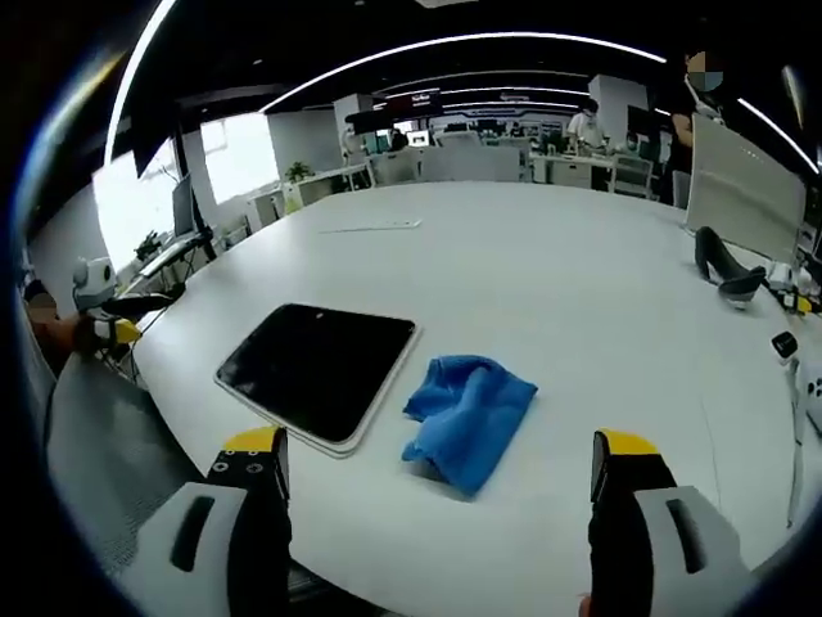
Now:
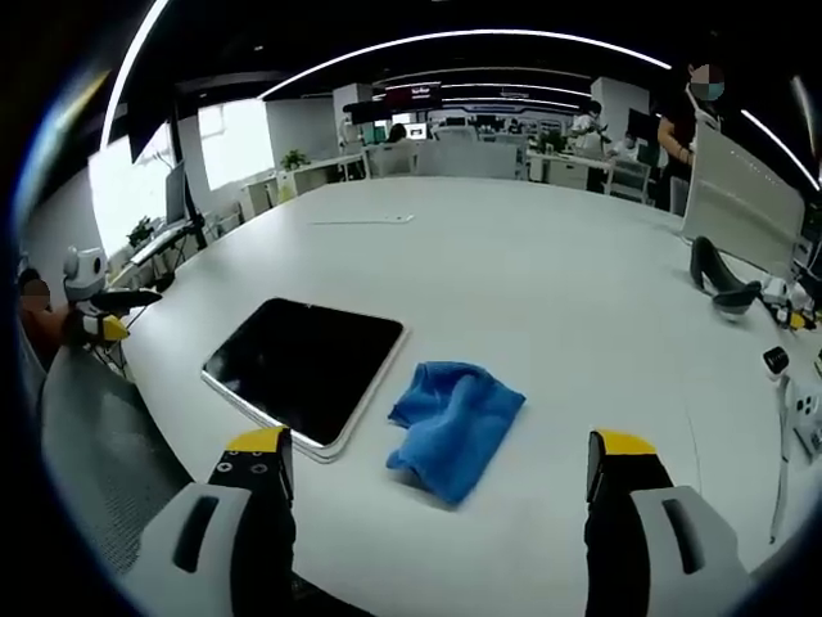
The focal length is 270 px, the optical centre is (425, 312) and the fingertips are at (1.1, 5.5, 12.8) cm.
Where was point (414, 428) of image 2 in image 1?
[428, 421]
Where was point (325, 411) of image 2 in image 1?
[340, 409]
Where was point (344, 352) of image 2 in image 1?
[358, 353]
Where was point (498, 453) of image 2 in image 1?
[514, 442]
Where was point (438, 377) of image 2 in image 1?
[451, 371]
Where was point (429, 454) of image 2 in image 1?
[445, 445]
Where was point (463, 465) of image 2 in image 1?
[478, 456]
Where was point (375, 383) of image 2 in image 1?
[389, 380]
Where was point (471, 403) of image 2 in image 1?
[485, 395]
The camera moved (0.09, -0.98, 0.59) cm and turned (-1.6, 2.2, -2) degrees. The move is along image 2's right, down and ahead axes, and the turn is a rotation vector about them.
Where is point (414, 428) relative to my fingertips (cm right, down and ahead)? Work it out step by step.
Same point in image 1: (428, 421)
Lens distortion: too large to triangulate
Depth by eye ≈ 17.0 cm
Right of the camera ≈ -0.8 cm
Down from the camera ≈ 7.8 cm
Offset = (right, down, depth) − fingertips = (-0.8, 7.8, 17.0) − (1.1, 5.5, 12.8) = (-1.9, 2.3, 4.2) cm
Between the fingers? no
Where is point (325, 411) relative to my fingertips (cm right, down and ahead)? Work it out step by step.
Same point in image 1: (340, 409)
Lens distortion: too large to triangulate
Depth by eye ≈ 20.3 cm
Right of the camera ≈ -8.3 cm
Down from the camera ≈ 8.3 cm
Offset = (right, down, depth) − fingertips = (-8.3, 8.3, 20.3) − (1.1, 5.5, 12.8) = (-9.4, 2.8, 7.5) cm
Between the fingers? no
